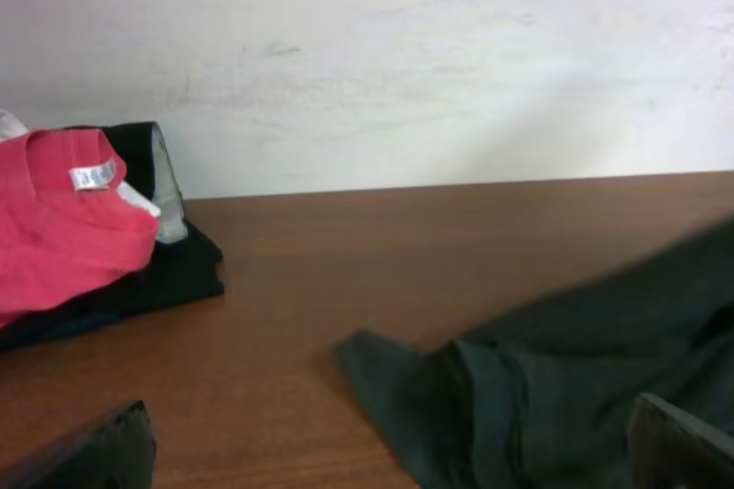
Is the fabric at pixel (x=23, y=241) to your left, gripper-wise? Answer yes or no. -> Yes.
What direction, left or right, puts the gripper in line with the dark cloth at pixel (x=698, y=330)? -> right
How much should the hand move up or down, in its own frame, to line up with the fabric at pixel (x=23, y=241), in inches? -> down by 2.9
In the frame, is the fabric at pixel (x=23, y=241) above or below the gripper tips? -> Above.
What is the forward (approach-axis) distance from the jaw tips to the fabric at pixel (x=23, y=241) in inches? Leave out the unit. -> 9.4
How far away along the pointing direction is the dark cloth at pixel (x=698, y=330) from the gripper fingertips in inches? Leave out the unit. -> 9.7
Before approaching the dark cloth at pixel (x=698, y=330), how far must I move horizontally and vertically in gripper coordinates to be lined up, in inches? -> right by 9.5; down by 6.0
